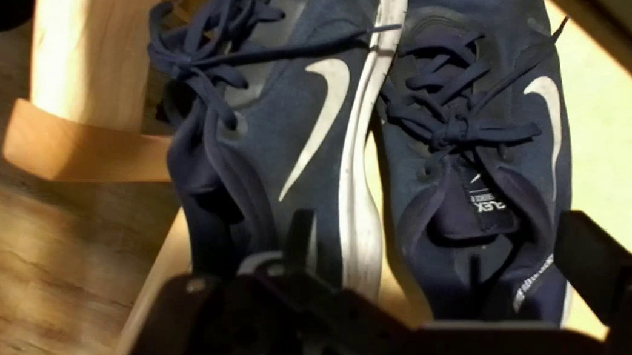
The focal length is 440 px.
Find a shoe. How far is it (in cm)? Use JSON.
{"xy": [473, 112], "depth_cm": 24.3}
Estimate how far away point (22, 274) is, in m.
1.26
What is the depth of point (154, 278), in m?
0.31
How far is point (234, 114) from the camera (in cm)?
19.4
